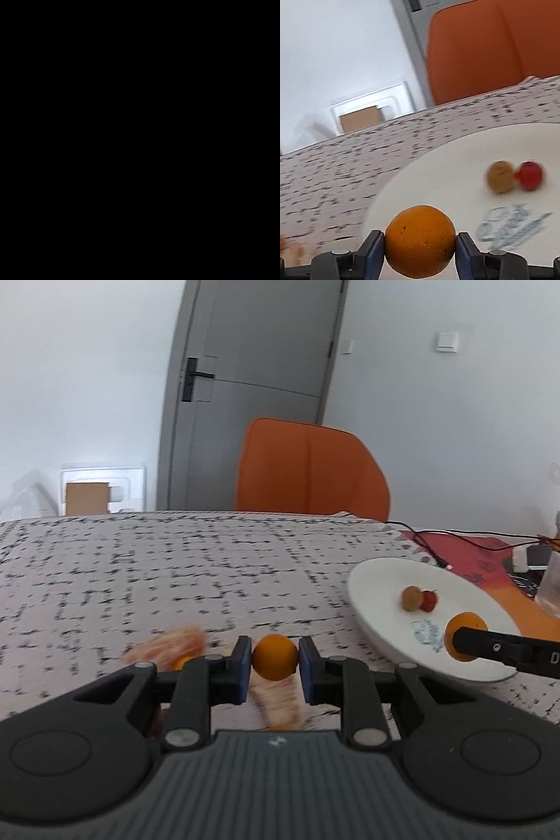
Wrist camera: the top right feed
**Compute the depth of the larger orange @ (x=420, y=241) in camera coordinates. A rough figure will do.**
I'd estimate 12 cm.

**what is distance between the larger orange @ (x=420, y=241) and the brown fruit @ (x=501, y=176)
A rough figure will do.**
Approximately 16 cm.

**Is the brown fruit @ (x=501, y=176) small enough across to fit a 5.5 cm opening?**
Yes

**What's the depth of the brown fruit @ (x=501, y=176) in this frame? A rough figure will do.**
Its depth is about 26 cm.

